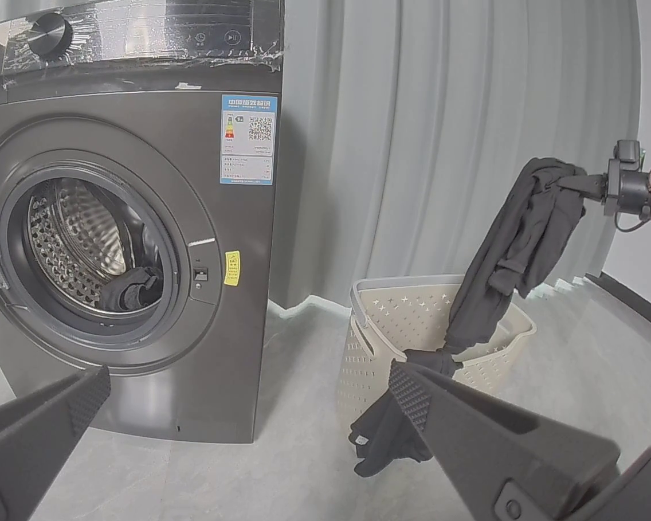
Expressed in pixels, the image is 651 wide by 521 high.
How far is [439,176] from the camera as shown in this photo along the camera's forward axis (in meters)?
1.10

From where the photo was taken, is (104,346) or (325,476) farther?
(325,476)

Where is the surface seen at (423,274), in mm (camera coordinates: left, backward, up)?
(-405, -1251, -63)

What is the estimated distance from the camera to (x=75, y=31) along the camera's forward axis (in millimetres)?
204

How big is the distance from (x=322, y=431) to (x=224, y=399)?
307 mm

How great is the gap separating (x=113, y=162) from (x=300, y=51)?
0.70 metres

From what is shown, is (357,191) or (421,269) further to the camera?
(421,269)

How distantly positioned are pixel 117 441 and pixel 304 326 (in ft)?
2.28

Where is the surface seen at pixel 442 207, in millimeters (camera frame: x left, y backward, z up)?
(-453, -1138, 193)

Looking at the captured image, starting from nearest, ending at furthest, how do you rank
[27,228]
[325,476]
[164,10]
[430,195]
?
1. [164,10]
2. [27,228]
3. [325,476]
4. [430,195]

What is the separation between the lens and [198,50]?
0.849ft

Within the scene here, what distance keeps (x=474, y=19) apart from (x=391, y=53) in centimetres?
39.9

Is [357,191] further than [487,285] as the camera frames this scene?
Yes

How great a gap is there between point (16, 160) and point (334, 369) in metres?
0.93

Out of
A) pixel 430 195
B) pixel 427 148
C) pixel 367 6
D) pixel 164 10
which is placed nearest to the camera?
pixel 164 10

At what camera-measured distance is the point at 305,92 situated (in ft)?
2.61

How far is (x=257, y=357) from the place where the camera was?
0.49 metres

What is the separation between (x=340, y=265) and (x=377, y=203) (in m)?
0.27

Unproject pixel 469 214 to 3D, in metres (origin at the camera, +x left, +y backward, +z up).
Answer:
(-0.605, -1.219, 0.176)

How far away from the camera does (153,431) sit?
1.801 ft

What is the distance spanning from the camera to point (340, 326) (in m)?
1.11

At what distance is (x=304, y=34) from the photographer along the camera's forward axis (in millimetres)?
724

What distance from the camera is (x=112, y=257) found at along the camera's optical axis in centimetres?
62.9
